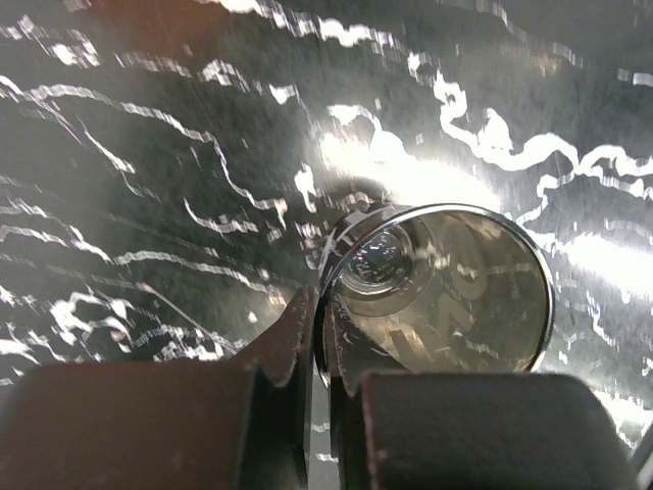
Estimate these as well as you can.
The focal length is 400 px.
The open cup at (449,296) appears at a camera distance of 0.195 m.
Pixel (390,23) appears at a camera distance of 0.202 m.
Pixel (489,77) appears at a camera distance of 0.213 m.
